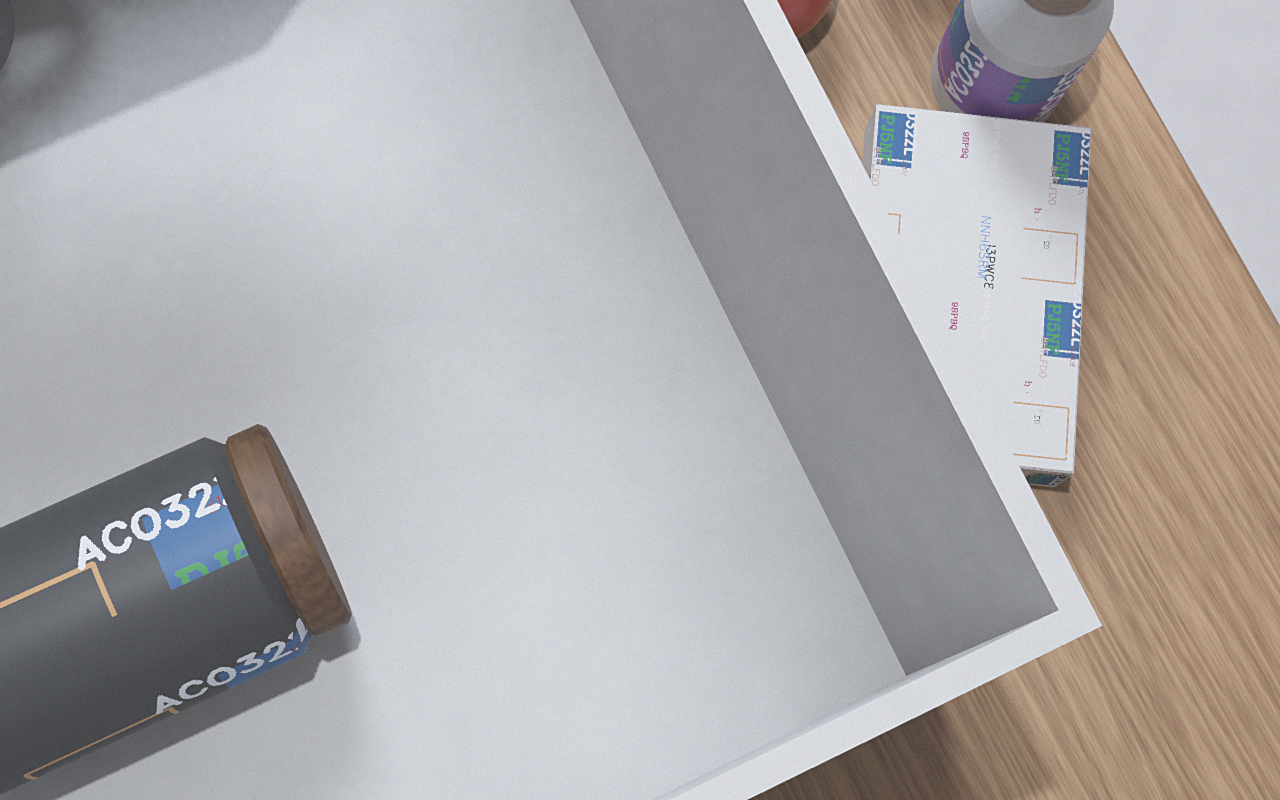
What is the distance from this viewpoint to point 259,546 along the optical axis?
0.629 metres

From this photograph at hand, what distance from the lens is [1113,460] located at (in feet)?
2.397

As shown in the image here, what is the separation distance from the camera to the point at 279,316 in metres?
0.725

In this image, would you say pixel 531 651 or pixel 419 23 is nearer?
pixel 531 651

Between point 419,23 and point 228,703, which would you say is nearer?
point 228,703

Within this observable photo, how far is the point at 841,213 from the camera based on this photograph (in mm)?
526

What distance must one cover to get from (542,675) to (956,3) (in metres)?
0.309

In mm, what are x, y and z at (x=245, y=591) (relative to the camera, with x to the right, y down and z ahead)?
(-127, 62, 626)

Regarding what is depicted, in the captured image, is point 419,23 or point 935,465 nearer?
point 935,465

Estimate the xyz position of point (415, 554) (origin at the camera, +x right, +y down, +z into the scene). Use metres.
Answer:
(-0.082, 0.056, 0.708)

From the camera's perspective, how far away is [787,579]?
71.2cm

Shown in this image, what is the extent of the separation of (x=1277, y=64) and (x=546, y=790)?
1.068 metres

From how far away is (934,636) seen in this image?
637mm

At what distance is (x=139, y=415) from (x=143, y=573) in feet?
0.357

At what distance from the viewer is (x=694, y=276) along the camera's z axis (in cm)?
73.6

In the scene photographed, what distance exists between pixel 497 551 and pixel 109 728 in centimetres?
15.1

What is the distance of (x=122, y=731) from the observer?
0.643 metres

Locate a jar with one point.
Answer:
(154, 598)
